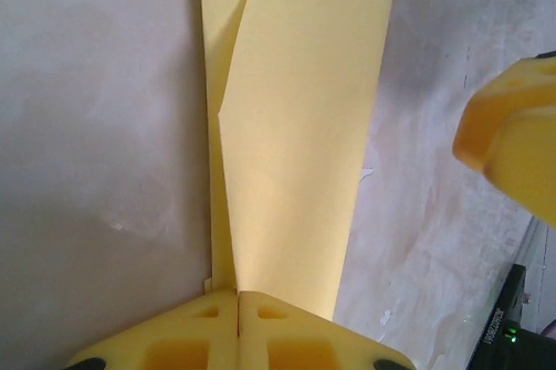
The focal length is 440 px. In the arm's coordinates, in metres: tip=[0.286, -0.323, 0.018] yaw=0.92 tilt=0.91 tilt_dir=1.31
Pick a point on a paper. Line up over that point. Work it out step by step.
Paper: pixel (308, 107)
Spot straight below the gripper: (222, 306)
Error right in the image ≈ 0.023 m
Error up in the image ≈ 0.044 m
Image right, in the arm's axes = (cos(yaw), sin(yaw)) = (cos(0.92), sin(0.92)) = (0.606, 0.796)
Image up, in the arm's axes = (-sin(yaw), cos(yaw)) = (-0.796, 0.606)
Move = error right × image right + error up × image up = 0.023 × (0.606, 0.796) + 0.044 × (-0.796, 0.606) = (-0.021, 0.045) m
New position = tip + move = (0.286, -0.323) + (-0.021, 0.045) = (0.265, -0.278) m
Length of the move = √((-0.021)² + 0.045²) = 0.050 m
Lined up before moving (within 0.02 m)? 0.050 ≥ 0.02, so no
